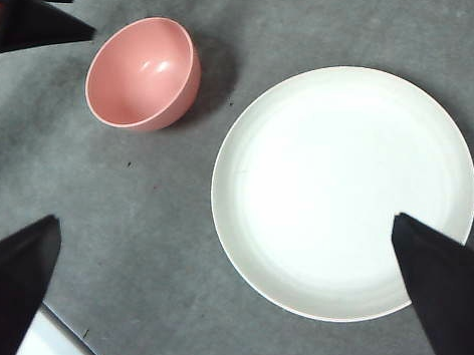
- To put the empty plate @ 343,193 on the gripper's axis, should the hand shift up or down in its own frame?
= down
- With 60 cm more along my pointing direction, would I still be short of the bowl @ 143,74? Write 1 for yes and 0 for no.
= 0
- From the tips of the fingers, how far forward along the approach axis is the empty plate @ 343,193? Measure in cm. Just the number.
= 21.5
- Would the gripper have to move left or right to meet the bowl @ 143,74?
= left
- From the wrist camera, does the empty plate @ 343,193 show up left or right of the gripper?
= right
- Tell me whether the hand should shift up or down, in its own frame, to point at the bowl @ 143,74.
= down
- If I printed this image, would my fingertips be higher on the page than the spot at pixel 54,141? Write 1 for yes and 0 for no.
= 0
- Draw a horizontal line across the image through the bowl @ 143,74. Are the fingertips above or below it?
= below
